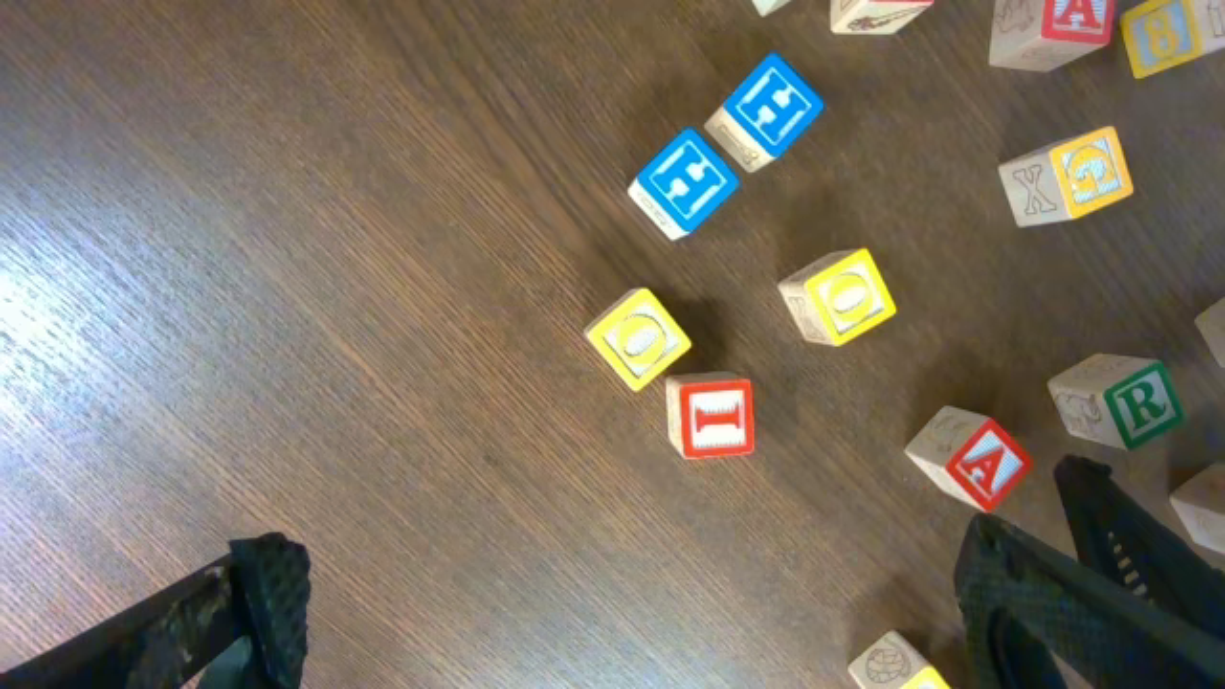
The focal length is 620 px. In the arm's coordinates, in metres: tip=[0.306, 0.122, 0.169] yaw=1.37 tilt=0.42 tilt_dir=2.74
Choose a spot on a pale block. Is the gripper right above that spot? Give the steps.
Pale block: at (1113, 393)
Going straight down, the gripper lands at: (574, 403)
Error right in the picture ≈ 0.231 m
Error up in the picture ≈ 0.007 m
Picture right, in the arm's axes = (cos(yaw), sin(yaw)) = (cos(1.37), sin(1.37)) = (0.199, 0.980)
Picture up, in the arm's axes = (-sin(yaw), cos(yaw)) = (-0.980, 0.199)
Move = error right × picture right + error up × picture up = 0.231 × (0.199, 0.980) + 0.007 × (-0.980, 0.199) = (0.039, 0.228) m
Target = tip + move = (0.306, 0.122) + (0.039, 0.228) = (0.345, 0.350) m
Length of the move = √(0.039² + 0.228²) = 0.231 m
Lined up (within 0.02 m)? 0.231 ≥ 0.02, so no
